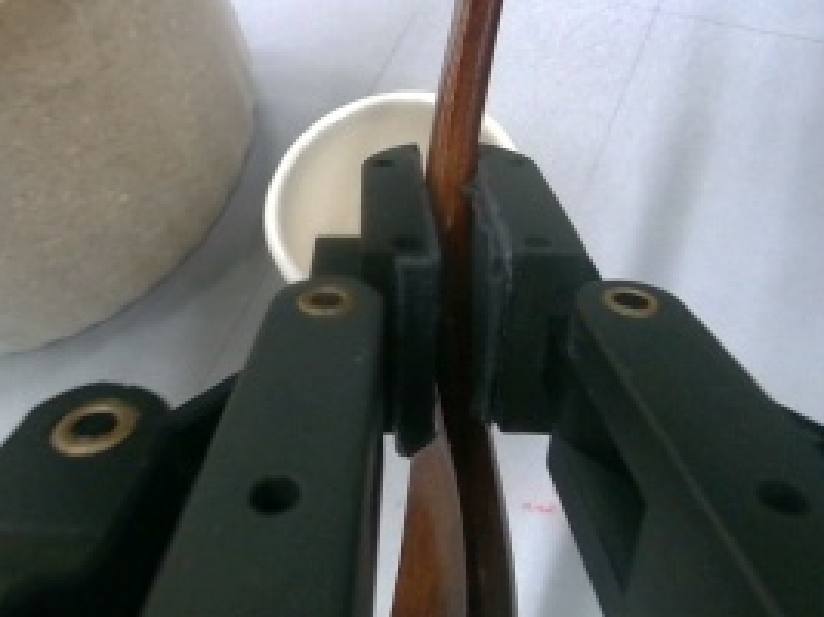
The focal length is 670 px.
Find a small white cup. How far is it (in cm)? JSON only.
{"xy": [310, 211], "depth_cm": 17.5}
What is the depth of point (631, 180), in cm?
22.8
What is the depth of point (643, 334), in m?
0.073
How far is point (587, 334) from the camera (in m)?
0.074
